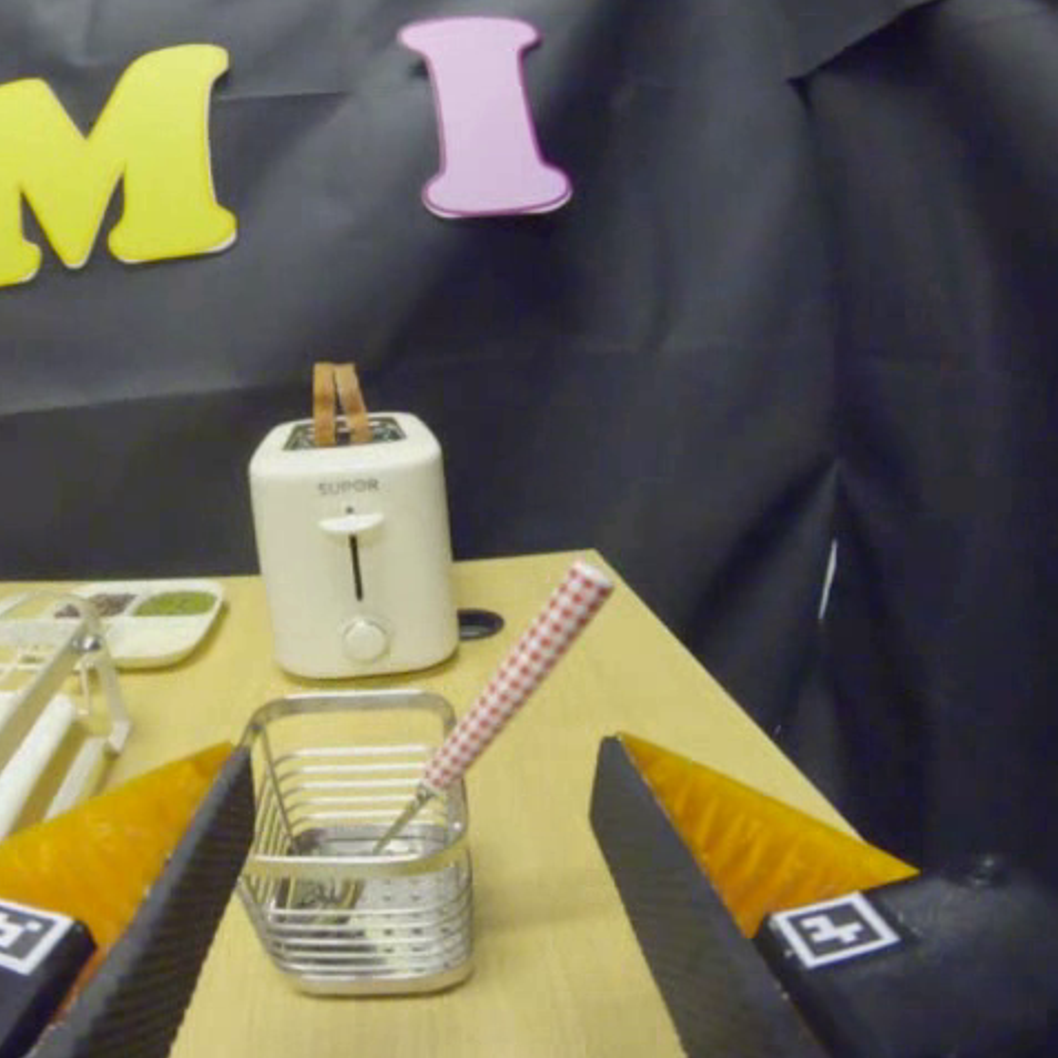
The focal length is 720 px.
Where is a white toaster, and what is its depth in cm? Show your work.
Location: (353, 495)
Edges: (259, 556), (448, 536)
Apparent span = √((448 - 259)² + (556 - 536)²) = 190 px
Real span ≈ 11.7 cm
Distance = focal length · real span / apparent span = 720 · 11.7 / 190 = 44.3 cm
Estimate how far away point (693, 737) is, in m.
0.330
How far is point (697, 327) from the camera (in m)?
0.769
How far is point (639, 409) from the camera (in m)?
0.781
